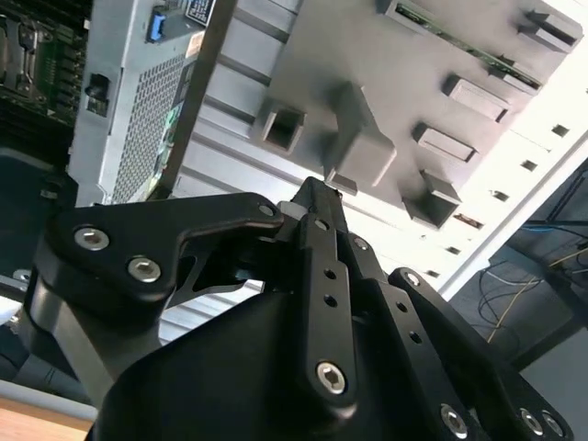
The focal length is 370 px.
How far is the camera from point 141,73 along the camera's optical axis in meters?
0.192

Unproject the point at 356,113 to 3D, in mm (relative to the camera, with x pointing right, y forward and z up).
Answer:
(44, 248, 71)

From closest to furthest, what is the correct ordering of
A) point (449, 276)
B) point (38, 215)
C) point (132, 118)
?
point (132, 118) → point (38, 215) → point (449, 276)

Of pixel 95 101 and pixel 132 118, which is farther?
pixel 132 118

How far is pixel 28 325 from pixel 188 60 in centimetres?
24.3

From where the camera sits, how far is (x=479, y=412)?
0.089 m

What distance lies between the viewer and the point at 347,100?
0.299m

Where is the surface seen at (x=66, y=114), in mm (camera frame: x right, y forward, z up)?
(-208, 332, 95)

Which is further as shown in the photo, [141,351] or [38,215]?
[38,215]

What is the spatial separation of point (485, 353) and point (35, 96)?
1.279 ft

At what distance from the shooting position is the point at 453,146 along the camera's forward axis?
0.336 meters

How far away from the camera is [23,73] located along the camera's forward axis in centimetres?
31.0

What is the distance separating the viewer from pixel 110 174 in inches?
8.24

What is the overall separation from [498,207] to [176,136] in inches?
13.29

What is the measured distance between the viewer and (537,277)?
4.627 ft

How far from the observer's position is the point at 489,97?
31.0 cm

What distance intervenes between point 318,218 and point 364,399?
67mm

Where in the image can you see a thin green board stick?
(453, 36)
